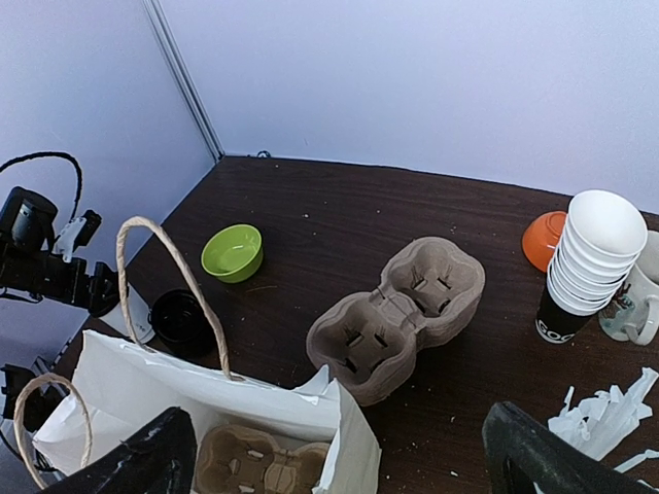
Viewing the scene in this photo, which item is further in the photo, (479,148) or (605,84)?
(479,148)

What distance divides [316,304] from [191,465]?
1.457ft

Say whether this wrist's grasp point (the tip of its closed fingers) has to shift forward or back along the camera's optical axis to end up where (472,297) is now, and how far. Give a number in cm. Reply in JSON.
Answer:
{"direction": "forward", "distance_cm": 26.0}

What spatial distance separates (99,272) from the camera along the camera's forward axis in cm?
41.3

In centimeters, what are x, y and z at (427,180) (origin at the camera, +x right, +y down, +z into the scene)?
(18.4, -12.7, 66.7)

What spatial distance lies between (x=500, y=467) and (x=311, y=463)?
33.0 cm

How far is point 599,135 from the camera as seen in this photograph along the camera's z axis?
0.457 meters

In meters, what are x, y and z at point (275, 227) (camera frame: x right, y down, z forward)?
(-0.114, -0.032, 0.666)

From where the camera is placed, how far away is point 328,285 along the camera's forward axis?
0.546 metres

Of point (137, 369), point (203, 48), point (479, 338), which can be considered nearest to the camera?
point (137, 369)

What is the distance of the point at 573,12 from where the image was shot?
1.145ft

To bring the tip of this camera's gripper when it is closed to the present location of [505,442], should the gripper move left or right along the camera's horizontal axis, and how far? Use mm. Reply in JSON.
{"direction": "right", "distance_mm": 45}

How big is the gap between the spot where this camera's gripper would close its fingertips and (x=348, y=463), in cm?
10.2

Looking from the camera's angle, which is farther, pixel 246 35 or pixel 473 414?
pixel 246 35

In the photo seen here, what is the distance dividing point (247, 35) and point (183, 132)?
337 mm

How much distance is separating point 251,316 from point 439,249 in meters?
0.307

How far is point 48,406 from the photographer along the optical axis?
16.21 inches

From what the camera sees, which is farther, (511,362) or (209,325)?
(209,325)

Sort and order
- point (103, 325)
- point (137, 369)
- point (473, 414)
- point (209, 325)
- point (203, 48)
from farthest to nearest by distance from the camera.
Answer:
point (203, 48), point (103, 325), point (209, 325), point (473, 414), point (137, 369)

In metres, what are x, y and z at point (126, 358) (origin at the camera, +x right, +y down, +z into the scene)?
(-0.166, 0.091, 0.235)

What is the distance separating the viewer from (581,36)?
1.205 feet

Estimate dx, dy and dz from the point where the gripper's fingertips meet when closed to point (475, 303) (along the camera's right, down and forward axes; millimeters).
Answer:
(154, 10, 269)

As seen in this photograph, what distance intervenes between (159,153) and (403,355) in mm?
763

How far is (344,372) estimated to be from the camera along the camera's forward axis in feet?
1.191

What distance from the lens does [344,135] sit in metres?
0.723

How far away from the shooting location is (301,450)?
343 mm

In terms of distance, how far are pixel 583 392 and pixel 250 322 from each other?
491 millimetres
